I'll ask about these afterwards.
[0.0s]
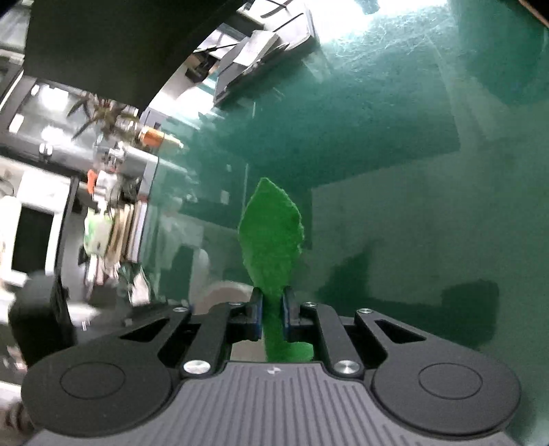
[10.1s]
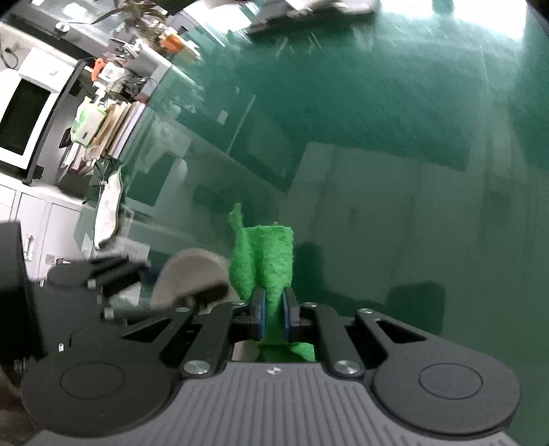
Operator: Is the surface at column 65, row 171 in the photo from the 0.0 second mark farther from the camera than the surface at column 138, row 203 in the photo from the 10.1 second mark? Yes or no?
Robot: Yes.
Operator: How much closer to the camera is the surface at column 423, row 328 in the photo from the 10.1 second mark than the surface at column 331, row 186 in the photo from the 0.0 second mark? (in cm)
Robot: 7.1
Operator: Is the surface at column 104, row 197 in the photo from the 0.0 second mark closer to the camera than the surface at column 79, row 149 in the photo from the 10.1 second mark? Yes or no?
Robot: Yes.
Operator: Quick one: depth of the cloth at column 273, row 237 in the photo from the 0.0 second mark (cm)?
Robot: 14.3
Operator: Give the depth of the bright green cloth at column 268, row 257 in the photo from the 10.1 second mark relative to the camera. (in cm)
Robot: 14.8
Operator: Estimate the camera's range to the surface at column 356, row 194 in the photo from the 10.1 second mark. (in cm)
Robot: 19.3
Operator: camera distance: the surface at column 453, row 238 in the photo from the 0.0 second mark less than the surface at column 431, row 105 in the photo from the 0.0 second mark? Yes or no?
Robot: Yes.
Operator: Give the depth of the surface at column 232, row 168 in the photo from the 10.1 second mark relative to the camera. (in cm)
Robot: 27.4
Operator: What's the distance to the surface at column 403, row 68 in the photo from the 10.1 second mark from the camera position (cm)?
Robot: 19.1
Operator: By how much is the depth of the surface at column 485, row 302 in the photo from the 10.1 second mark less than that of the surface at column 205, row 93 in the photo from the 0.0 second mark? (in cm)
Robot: 37.6
